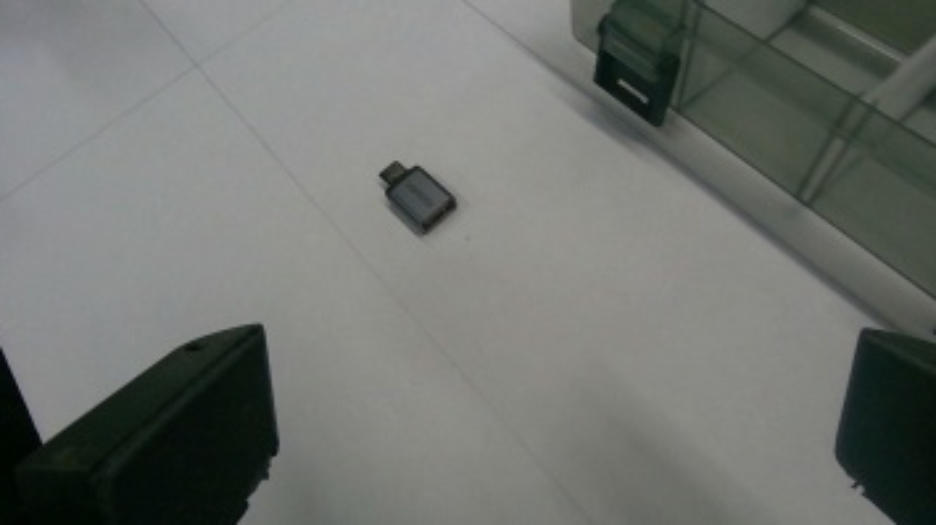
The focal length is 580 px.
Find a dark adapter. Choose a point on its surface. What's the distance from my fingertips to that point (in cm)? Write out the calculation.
Where the fingertips would meet: pixel (545, 349), depth ≈ 11.2 cm
Dark adapter: pixel (420, 199), depth ≈ 17.5 cm
Forward = object depth − fingertip depth = 17.5 − 11.2 = 6.3 cm
Right of the fingertips ≈ -3.3 cm
Down from the fingertips ≈ -4.2 cm
Straight-line distance = √(forward² + right² + down²) = √(6.3² + (-3.3)² + (-4.2)²) = 8.3 cm
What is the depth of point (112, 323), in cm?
18.3
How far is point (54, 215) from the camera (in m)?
0.20
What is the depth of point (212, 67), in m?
0.22
